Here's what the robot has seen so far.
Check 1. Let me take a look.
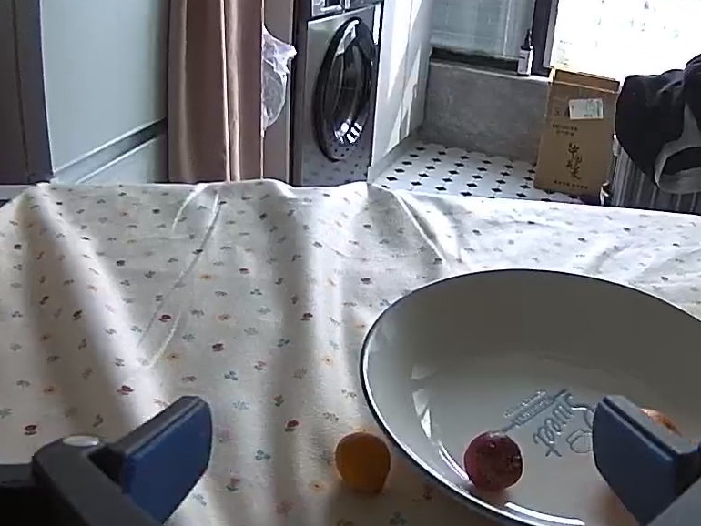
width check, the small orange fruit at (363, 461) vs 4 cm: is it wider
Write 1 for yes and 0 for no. 0
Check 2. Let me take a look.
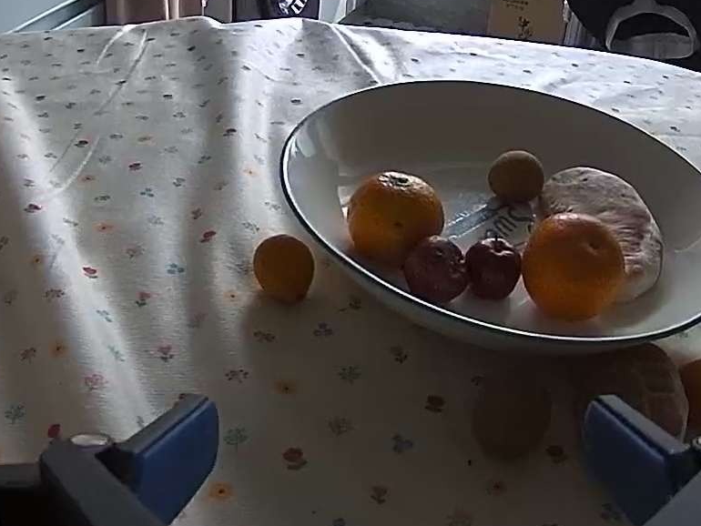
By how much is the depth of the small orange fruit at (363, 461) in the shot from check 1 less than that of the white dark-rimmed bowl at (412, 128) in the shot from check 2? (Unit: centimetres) 6.9 cm
